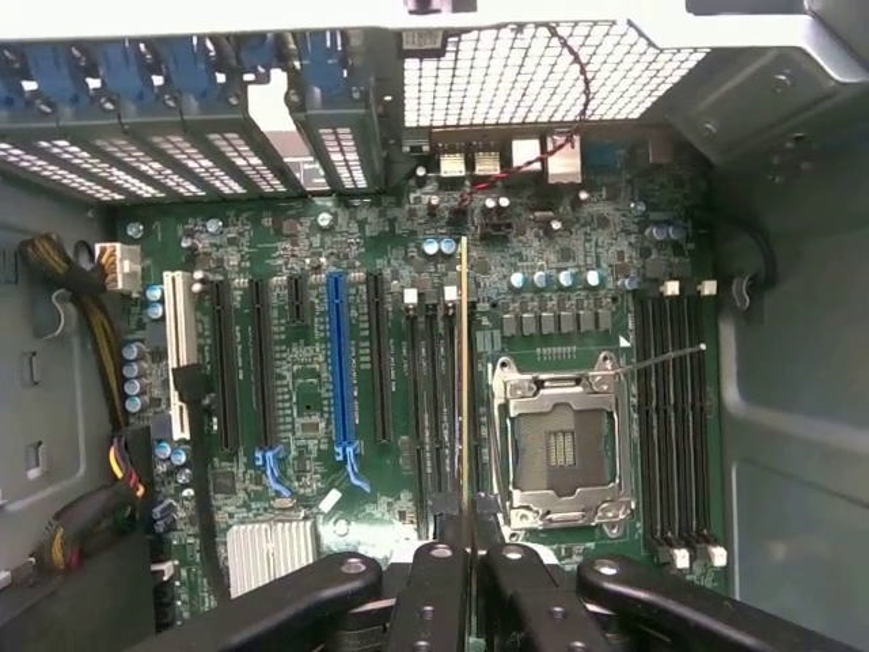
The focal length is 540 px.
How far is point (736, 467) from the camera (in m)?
0.288
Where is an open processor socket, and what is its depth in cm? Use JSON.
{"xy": [560, 440], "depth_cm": 29.0}
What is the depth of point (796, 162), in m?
0.228
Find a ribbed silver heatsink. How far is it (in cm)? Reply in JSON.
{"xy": [273, 554], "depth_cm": 27.9}
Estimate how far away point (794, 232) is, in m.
0.238
